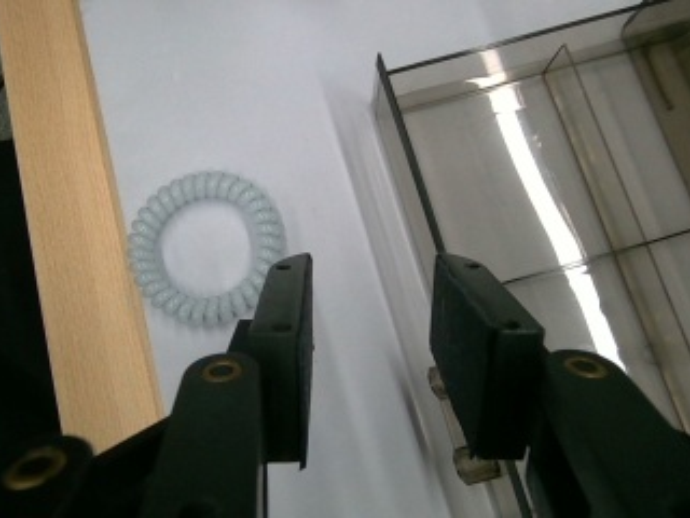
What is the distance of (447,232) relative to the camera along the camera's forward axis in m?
0.168

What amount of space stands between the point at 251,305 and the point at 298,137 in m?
0.064

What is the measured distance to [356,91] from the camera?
17.7 centimetres

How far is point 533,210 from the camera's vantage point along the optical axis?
6.73 inches

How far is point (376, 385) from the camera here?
0.157m

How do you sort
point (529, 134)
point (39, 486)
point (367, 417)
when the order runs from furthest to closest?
point (529, 134) → point (367, 417) → point (39, 486)

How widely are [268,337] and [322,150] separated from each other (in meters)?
0.113

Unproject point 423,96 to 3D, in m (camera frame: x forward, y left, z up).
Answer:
(0.179, -0.030, 0.062)

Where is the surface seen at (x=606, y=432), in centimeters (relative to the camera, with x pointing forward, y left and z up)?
(5.6, -3.1, -2.1)

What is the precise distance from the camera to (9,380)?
0.234 meters

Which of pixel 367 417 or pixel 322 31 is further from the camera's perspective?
pixel 322 31

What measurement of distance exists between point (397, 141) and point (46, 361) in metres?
0.217

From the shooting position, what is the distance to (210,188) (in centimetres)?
16.6

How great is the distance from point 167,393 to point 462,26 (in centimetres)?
17.6

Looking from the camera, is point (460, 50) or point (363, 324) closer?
point (363, 324)

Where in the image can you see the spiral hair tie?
[205, 262]

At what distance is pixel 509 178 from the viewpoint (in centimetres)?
17.3

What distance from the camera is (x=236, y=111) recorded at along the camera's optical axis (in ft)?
0.566
